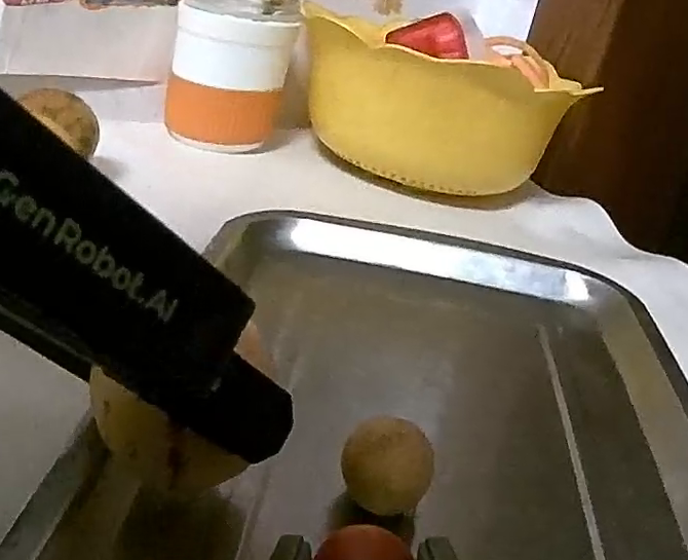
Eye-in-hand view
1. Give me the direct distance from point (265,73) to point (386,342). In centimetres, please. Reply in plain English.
The distance separating point (265,73) and point (386,342) is roughly 25.4 centimetres.
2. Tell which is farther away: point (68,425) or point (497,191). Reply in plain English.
Seen from the camera, of point (68,425) and point (497,191) the further one is point (497,191).
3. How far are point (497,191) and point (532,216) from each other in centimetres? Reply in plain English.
The vector from point (497,191) to point (532,216) has a length of 4.4 centimetres.
